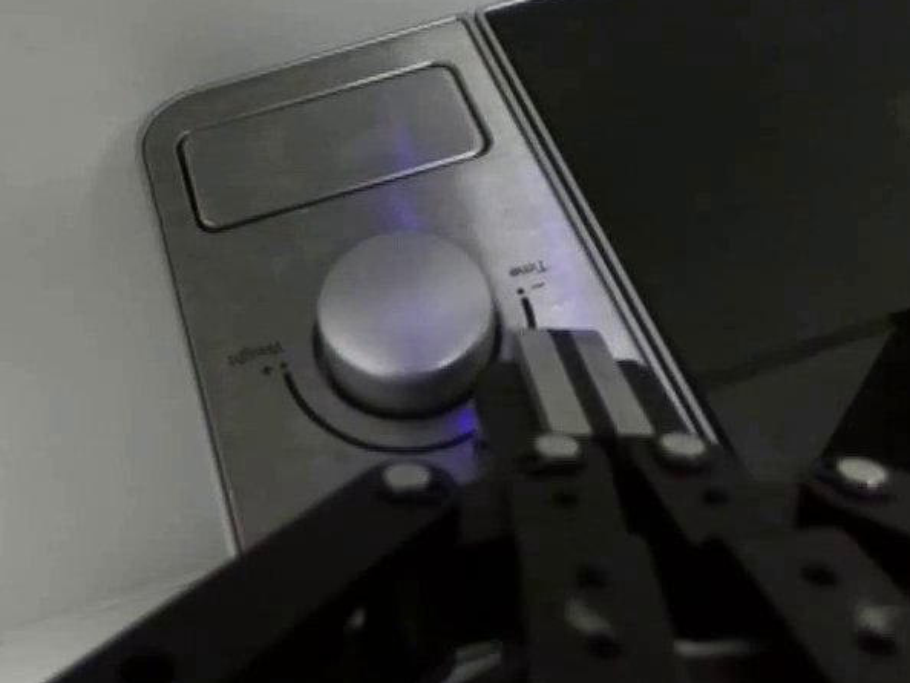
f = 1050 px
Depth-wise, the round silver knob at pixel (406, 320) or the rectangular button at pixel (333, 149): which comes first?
It's the round silver knob.
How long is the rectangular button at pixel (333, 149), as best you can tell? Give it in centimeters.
5.9 cm end to end.
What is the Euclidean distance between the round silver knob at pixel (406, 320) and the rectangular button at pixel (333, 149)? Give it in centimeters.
Approximately 5.1 cm.
